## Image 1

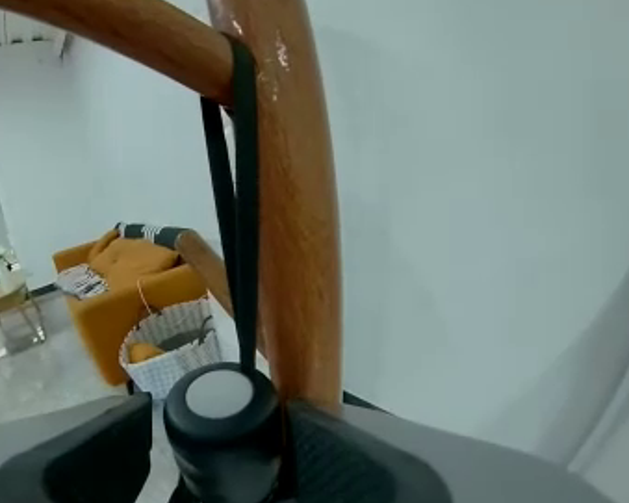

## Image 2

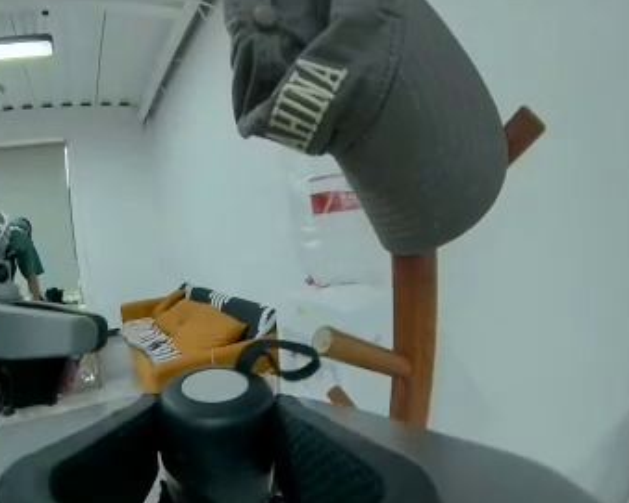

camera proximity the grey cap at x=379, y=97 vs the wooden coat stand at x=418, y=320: The grey cap
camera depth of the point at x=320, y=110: 14.3 cm
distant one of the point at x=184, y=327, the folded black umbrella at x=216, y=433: The point at x=184, y=327
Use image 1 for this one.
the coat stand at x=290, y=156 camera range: 8.1 cm
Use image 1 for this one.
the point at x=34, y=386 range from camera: 100.9 cm
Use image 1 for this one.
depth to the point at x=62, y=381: 111.1 cm
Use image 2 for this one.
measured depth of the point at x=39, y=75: 158.5 cm
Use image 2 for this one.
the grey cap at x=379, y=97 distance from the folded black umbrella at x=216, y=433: 16.4 cm
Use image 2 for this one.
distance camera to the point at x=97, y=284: 263.6 cm
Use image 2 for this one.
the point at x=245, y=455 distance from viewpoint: 8.8 cm
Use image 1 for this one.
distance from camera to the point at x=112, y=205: 210.1 cm
